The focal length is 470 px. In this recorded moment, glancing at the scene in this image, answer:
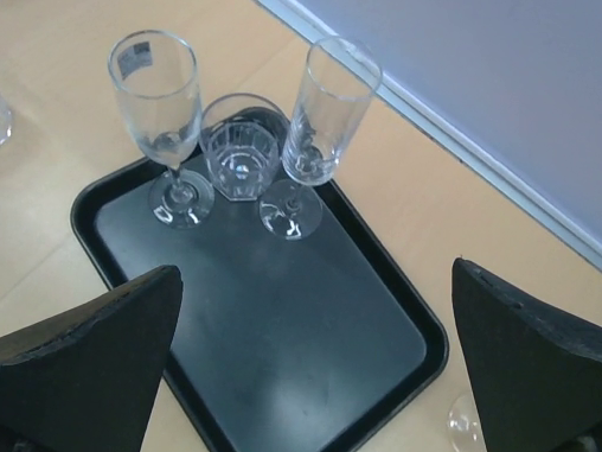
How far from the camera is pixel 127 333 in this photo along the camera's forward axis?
11.3cm

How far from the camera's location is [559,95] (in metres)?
0.45

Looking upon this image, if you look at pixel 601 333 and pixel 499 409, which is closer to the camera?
pixel 601 333

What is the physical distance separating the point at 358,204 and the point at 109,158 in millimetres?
267

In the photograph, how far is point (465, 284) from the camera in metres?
0.13

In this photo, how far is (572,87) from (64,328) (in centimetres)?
49.1

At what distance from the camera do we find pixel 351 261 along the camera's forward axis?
1.621 feet

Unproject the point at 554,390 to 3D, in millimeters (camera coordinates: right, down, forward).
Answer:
(44, 29, 78)

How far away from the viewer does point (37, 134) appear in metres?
0.49

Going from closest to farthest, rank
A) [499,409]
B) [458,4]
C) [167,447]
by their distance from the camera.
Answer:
[499,409], [167,447], [458,4]

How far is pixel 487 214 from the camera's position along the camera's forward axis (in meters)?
0.54

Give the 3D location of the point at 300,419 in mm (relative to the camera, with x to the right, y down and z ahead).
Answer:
(0, 178, 437)

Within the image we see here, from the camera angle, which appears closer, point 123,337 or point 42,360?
point 42,360

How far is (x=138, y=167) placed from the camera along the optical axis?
473mm

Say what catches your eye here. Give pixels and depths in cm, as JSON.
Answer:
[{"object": "tray", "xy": [307, 364], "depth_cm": 45.5}]

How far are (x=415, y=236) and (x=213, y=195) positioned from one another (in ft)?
0.73

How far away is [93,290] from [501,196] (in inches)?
18.05

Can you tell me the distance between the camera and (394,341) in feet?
1.56
